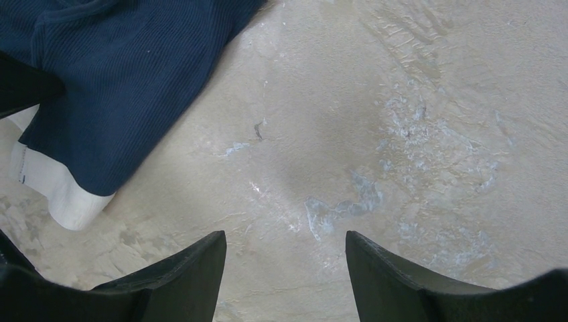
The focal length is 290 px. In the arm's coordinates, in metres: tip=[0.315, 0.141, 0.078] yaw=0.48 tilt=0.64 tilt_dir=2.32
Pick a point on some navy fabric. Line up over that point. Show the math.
Navy fabric: at (130, 50)
Going straight down, the gripper lands at: (303, 201)
Gap right in the image: about -0.123 m
Gap up in the image: about 0.109 m
Image right, in the arm's axes = (cos(yaw), sin(yaw)) = (cos(0.48), sin(0.48)) = (0.887, 0.462)
Image up, in the arm's axes = (-sin(yaw), cos(yaw)) = (-0.462, 0.887)
Move = gap right * image right + gap up * image up = -0.123 * (0.887, 0.462) + 0.109 * (-0.462, 0.887) = (-0.159, 0.040) m
Goal = tip + move = (0.315, 0.141) + (-0.159, 0.040) = (0.156, 0.181) m
Length of the move = sqrt((-0.159)^2 + 0.040^2) = 0.164 m
Lined up before moving (within 0.02 m)? 0.164 >= 0.02, so no
